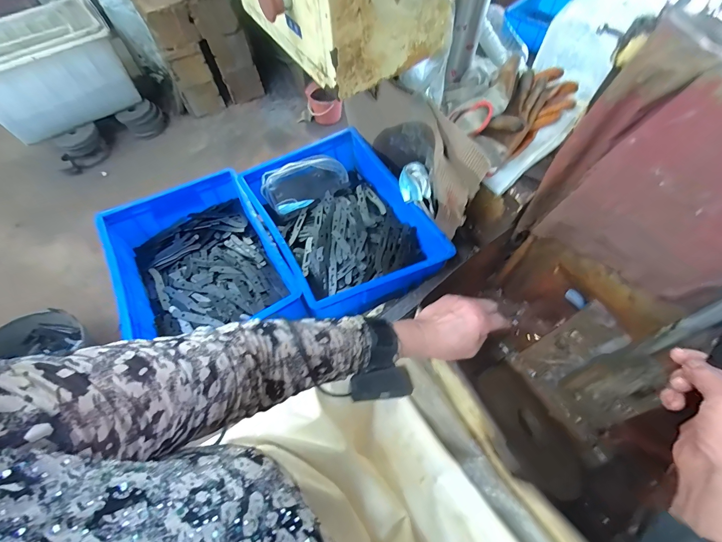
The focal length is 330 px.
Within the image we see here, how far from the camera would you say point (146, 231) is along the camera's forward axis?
769mm

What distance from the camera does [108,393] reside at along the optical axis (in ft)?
0.639

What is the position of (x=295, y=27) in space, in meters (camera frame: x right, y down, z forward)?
(-0.090, -0.330, 0.447)

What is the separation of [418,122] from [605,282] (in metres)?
0.400

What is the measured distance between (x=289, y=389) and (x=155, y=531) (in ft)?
0.556

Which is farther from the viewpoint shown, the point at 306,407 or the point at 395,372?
the point at 306,407

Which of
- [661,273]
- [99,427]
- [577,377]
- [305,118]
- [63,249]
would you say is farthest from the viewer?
[305,118]

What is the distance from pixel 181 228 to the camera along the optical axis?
0.778 metres

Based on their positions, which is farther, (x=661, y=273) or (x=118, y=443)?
(x=661, y=273)

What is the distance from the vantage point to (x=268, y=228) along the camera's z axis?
2.260 ft

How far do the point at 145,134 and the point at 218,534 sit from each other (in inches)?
88.14

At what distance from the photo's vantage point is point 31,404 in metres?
0.162

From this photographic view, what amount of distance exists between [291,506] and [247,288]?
1.680ft

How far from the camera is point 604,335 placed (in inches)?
18.77

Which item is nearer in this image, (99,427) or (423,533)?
(99,427)

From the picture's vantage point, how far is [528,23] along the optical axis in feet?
2.445

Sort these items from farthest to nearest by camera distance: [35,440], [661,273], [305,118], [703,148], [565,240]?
[305,118], [565,240], [661,273], [703,148], [35,440]

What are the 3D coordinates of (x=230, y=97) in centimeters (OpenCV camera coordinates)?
(-84.6, -112.7, 212.9)

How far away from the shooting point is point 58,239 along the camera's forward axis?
164.7 centimetres

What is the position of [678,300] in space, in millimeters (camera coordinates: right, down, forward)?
(364, 34, 380)

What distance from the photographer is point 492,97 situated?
0.553 m

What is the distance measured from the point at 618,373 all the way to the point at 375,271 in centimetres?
43.0

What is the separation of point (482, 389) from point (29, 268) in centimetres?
221.8
